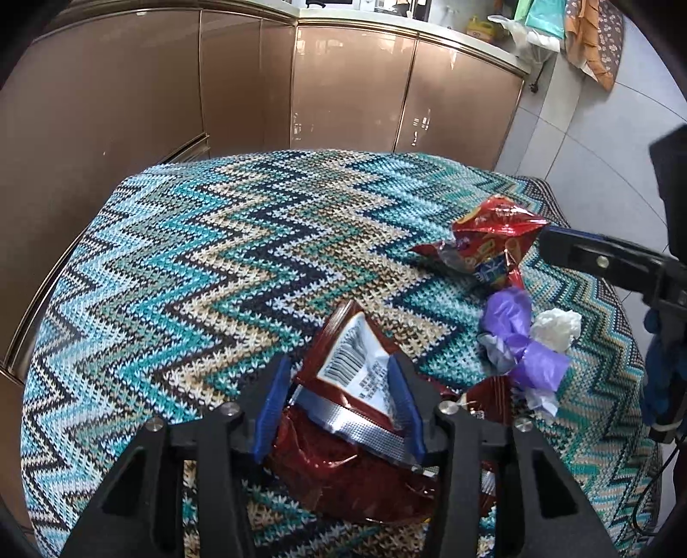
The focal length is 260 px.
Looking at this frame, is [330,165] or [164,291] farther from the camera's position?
[330,165]

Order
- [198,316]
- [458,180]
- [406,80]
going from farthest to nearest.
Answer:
[406,80] > [458,180] > [198,316]

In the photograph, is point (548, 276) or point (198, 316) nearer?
point (198, 316)

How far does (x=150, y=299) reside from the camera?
134 millimetres

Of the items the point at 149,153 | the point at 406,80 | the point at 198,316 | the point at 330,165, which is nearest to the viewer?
the point at 198,316

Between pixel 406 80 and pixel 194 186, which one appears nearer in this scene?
pixel 194 186

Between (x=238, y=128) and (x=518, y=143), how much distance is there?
989 mm

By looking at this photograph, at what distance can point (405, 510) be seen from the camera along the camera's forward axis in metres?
0.07

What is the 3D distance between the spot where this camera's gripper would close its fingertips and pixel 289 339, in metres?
0.03

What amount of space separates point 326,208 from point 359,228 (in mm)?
33

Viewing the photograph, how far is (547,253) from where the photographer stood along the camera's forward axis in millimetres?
107

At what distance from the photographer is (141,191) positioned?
7.93 inches

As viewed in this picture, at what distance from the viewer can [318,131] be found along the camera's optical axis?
96.8cm

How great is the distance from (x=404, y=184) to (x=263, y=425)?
246 millimetres

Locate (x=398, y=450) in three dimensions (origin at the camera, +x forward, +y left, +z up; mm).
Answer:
(81, -21, -59)

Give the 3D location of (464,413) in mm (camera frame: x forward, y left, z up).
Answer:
(72, -40, -40)

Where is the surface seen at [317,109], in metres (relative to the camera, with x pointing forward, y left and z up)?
(0.887, 0.092, 0.727)

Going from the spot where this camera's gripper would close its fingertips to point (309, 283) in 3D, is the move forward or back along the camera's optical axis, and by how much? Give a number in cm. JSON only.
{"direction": "forward", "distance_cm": 2.6}

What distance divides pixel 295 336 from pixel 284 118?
1029 millimetres

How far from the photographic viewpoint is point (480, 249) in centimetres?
15.0

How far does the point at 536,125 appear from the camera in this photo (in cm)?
60.3

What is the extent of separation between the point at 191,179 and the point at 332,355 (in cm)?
22.8

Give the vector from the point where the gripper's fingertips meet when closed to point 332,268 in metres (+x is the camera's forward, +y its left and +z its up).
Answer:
(0.036, 0.005, 0.048)

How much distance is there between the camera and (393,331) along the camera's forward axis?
14.3 centimetres

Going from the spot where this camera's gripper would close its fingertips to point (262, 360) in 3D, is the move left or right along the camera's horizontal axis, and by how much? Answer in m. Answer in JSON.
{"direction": "left", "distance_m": 0.038}

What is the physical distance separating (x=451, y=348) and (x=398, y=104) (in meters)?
1.03

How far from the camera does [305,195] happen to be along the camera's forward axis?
21.4 cm
